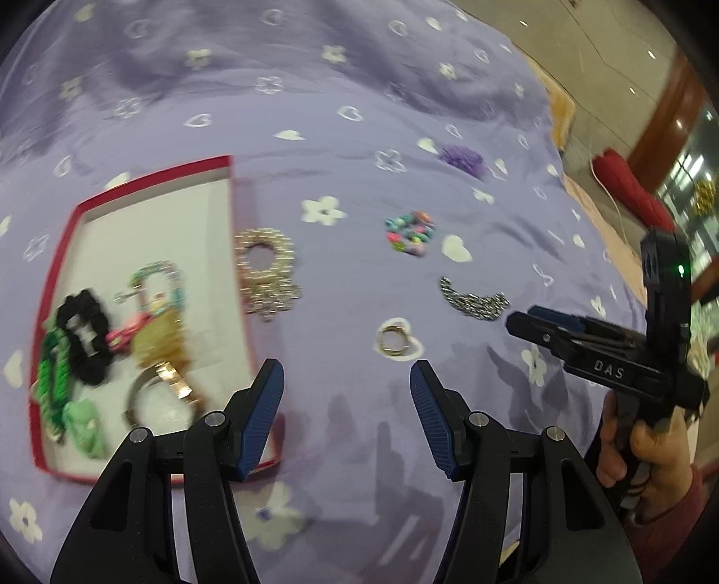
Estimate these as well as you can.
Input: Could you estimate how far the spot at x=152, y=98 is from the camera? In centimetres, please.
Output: About 27.0cm from the camera.
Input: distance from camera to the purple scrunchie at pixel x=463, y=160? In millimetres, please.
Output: Roughly 370mm from the viewpoint.
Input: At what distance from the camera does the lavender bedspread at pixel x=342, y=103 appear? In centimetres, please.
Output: It's about 39.4cm away.
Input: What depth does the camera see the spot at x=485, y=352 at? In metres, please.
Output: Somewhere near 0.208m.
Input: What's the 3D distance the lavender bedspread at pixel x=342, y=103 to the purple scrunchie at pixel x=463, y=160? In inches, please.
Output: Approximately 8.8in.
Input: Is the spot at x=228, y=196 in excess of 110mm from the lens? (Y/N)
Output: Y.
